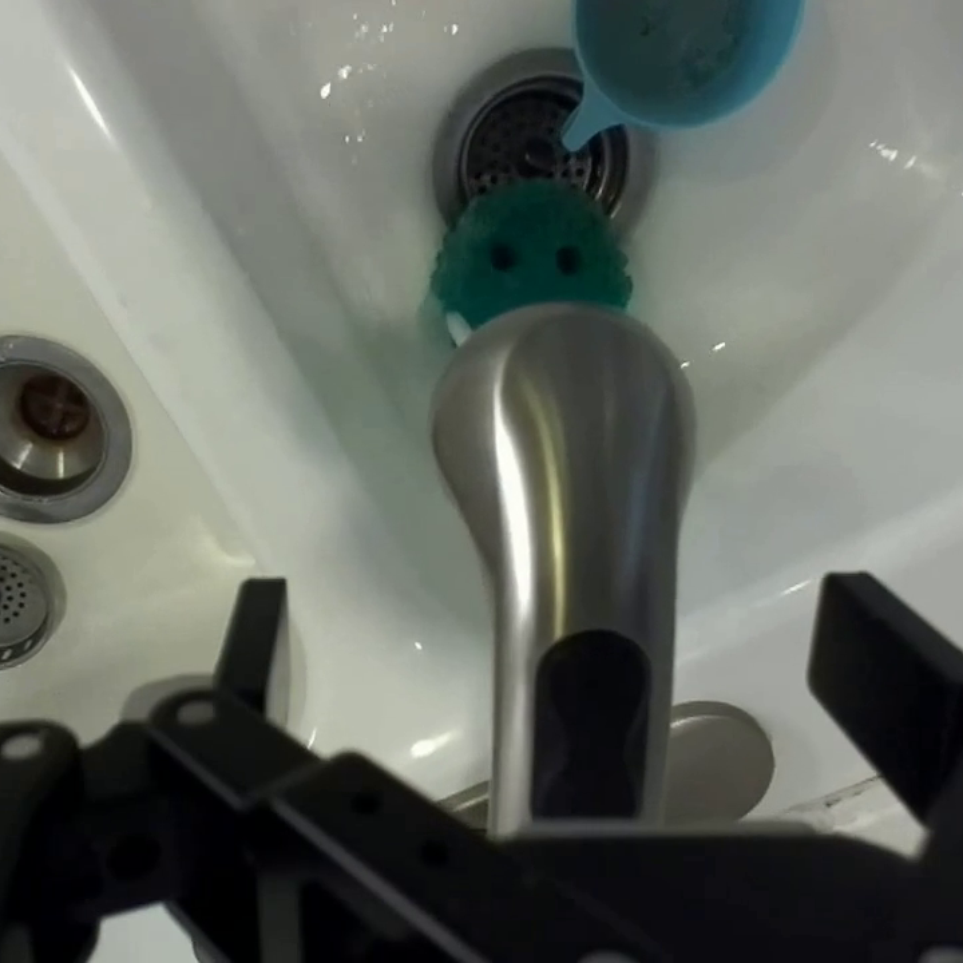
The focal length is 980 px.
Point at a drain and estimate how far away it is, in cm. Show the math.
Location: (496, 145)
Edges: (440, 135), (649, 141)
Apparent size = sqrt((649 - 440)^2 + (141 - 135)^2) = 209 px
Physical size ≈ 10.8 cm
Distance = focal length * physical size / apparent size = 980 * 10.8 / 209 = 50.6 cm
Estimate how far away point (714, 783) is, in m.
0.398
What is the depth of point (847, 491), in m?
0.403
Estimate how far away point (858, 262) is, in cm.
51.1
